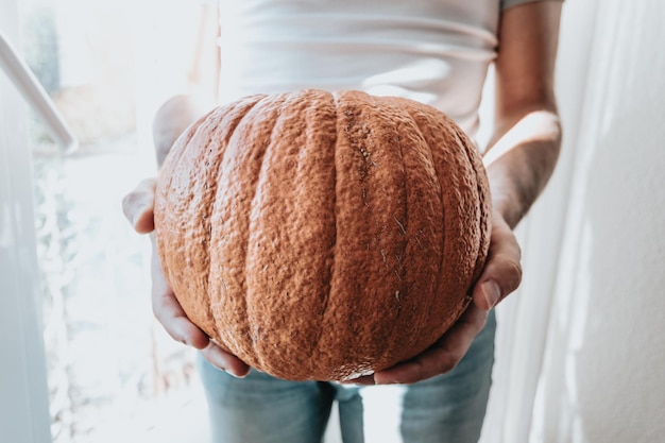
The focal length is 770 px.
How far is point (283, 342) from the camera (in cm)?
70.2
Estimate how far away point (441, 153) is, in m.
0.735
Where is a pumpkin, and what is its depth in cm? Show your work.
Location: (323, 229)
Edge pixels: (157, 229), (489, 226)
Span in the image = √((489 - 157)² + (229 - 226)²) = 332 px
True span ≈ 30.5 cm
Depth = focal length · true span / span in the image = 770 · 30.5 / 332 = 70.7 cm
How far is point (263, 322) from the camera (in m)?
0.697
